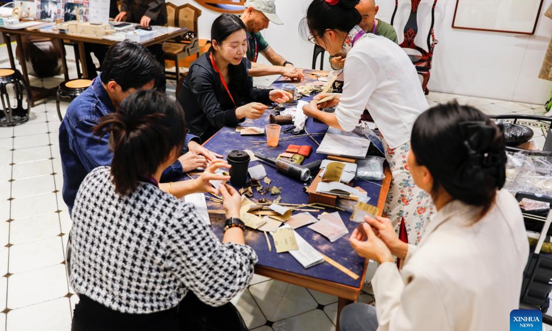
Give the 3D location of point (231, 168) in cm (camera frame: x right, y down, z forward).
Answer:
(-21, 1, 194)

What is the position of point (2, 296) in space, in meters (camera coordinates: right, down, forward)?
(-1.60, 0.77, 2.46)

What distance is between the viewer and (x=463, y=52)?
5840 mm

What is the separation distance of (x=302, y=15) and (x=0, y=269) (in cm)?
512

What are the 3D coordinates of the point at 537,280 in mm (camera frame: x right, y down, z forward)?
(1470, 646, 2367)

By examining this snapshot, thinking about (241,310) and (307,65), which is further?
(307,65)

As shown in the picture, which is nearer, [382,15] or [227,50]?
[227,50]

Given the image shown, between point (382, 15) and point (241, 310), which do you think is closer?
point (241, 310)

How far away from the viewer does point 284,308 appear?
96.6 inches

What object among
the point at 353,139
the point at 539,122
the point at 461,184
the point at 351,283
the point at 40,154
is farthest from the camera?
the point at 539,122

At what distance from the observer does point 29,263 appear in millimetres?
2709

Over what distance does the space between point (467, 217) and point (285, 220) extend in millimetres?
755

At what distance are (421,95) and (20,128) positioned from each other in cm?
425

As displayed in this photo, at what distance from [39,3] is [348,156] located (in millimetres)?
4968

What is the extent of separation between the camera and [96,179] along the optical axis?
1380 mm

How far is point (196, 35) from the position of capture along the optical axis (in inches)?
245

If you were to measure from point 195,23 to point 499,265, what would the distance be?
598 cm

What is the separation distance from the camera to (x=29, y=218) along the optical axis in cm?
313

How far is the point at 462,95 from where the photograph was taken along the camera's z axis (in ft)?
20.1

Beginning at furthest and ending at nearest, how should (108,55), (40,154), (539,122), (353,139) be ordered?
(539,122) → (40,154) → (353,139) → (108,55)

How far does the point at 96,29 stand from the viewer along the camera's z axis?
4.65 metres

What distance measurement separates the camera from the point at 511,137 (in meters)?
2.69

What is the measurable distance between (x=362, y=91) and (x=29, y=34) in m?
4.47
